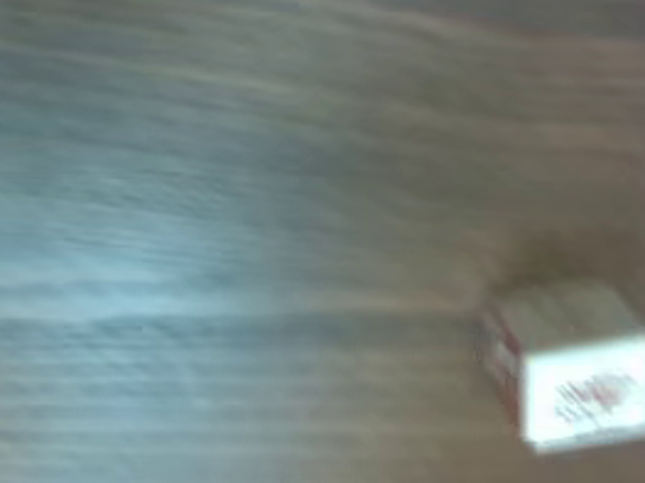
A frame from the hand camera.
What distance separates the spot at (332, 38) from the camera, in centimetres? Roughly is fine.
19 cm.
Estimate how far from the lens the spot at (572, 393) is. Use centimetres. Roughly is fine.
21 cm.
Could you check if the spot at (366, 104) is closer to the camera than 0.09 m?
No.
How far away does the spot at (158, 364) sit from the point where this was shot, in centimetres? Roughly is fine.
22 cm.
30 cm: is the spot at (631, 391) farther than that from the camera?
No.
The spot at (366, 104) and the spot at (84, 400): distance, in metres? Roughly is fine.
0.12 m.
